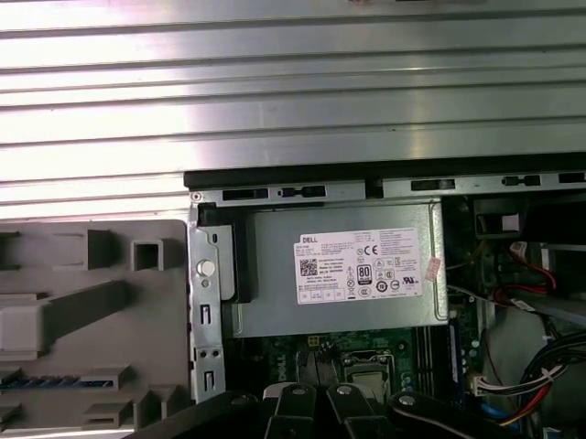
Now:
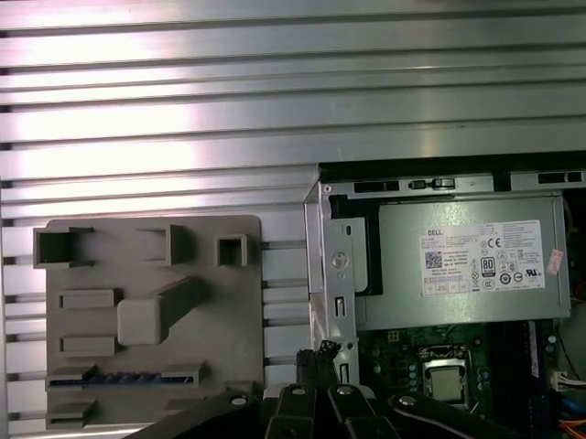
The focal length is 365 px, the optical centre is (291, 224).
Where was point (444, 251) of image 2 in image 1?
[319, 258]
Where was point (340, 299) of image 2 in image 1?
[205, 307]
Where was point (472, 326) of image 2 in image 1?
[395, 330]
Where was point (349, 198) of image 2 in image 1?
[218, 205]
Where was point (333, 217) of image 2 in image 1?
[199, 225]
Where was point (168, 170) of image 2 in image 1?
[96, 175]
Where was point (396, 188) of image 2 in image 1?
[266, 196]
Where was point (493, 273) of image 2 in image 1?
[370, 281]
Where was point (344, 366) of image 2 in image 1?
[209, 373]
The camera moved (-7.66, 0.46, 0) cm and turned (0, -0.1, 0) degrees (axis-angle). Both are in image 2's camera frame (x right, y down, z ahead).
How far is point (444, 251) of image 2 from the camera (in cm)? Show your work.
In image 1: (319, 258)
Lens distortion: small
With the camera's turn undone = (319, 258) rotated by (0, 0.1, 0) degrees = (320, 258)
Parallax in x = 320 - 444 = -124 px
Pixels from centre = 320 - 291 = 29 px
Depth = (focal length * move right - pixels from centre * move ahead) / parallax = (365 * (-7.66) - 29 * 0) / (-124) = (-2795.9 - 0) / (-124) = -2795.9 / (-124) = 22.5 cm
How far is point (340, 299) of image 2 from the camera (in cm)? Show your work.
In image 1: (205, 307)
Lens distortion: small
With the camera's turn undone = (205, 307) rotated by (0, 0.1, 0) degrees = (206, 307)
Parallax in x = 206 - 340 = -134 px
Pixels from centre = 206 - 291 = -85 px
Depth = (focal length * move right - pixels from centre * move ahead) / parallax = (365 * (-7.66) - (-85) * 0) / (-134) = (-2795.9 - 0) / (-134) = -2795.9 / (-134) = 20.9 cm
